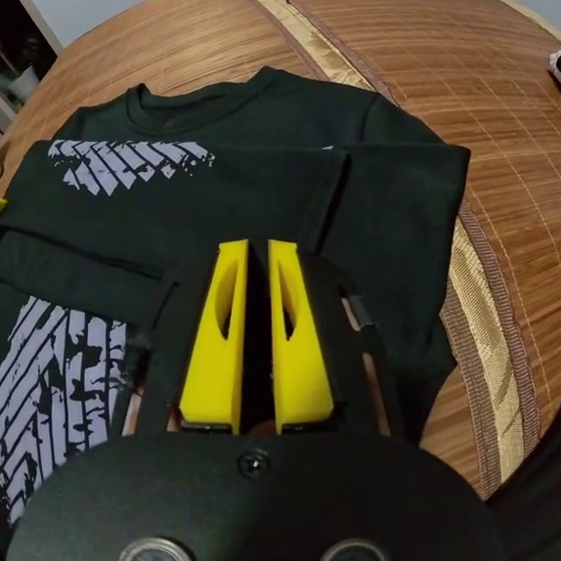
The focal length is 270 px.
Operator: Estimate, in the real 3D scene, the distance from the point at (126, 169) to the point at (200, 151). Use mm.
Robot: 94 mm.
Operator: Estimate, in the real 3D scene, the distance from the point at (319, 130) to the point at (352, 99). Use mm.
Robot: 58 mm.
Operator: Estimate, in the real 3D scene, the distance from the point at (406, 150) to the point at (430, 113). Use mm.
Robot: 90 mm.
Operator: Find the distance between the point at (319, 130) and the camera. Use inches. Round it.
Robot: 9 in.
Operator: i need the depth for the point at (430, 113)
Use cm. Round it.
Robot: 23 cm.
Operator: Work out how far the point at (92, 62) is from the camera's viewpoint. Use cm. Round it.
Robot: 51 cm.
